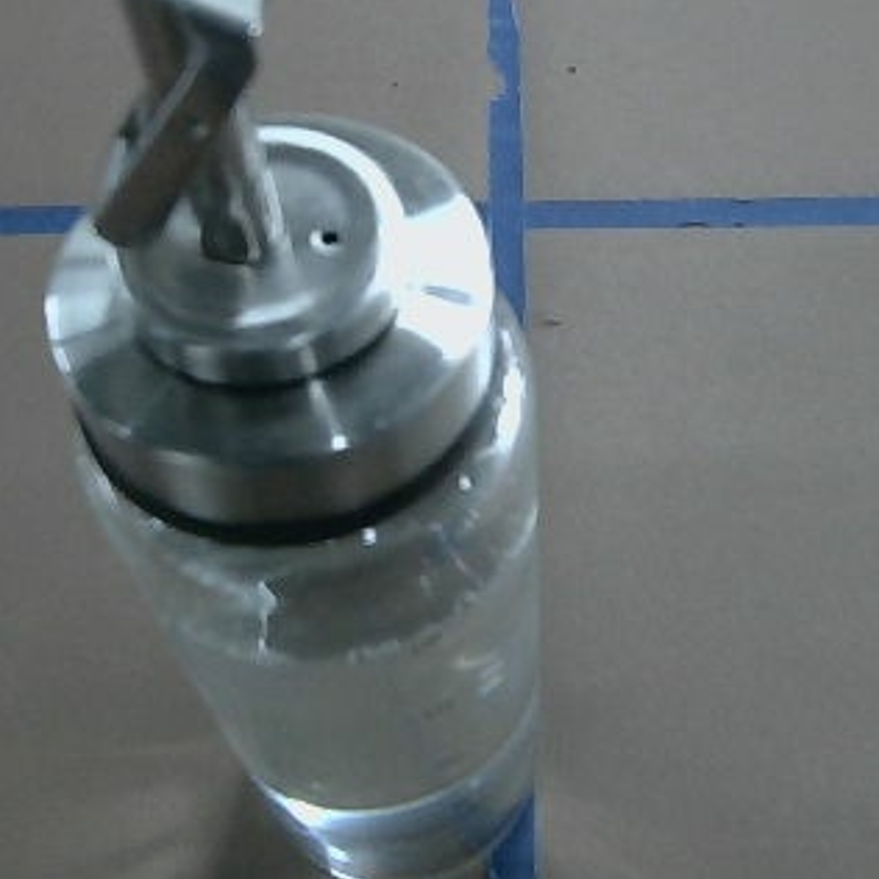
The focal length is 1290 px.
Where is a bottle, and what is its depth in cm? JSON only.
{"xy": [287, 346], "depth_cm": 13.5}
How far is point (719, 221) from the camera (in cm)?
36.4
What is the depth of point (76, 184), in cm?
37.6
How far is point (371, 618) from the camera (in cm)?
15.9
